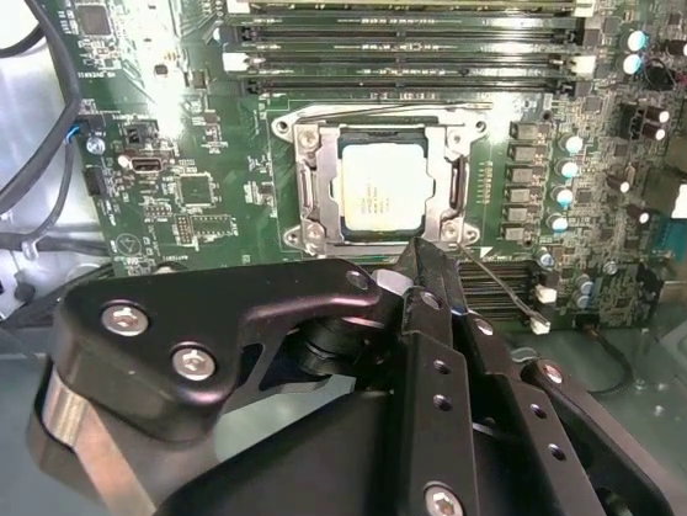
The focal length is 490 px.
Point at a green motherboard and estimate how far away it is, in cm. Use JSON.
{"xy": [255, 132], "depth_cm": 23.1}
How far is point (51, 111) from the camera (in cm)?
23.4
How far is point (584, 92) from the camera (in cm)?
21.6
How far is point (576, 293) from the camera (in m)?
0.283
